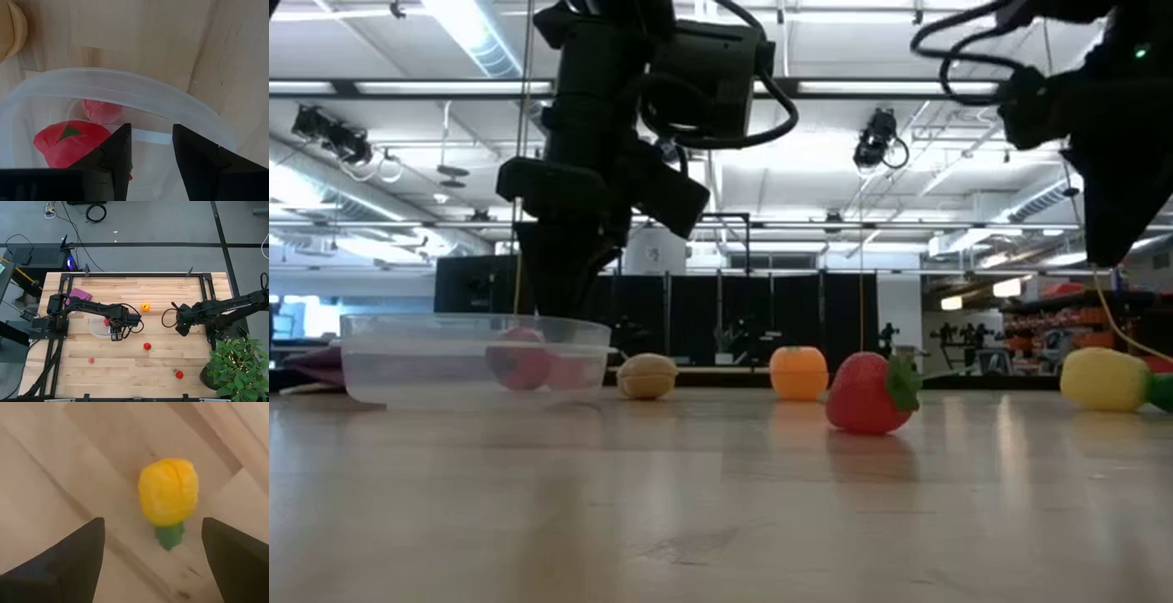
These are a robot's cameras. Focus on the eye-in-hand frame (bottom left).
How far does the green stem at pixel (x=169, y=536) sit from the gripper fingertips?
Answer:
~0.090 meters
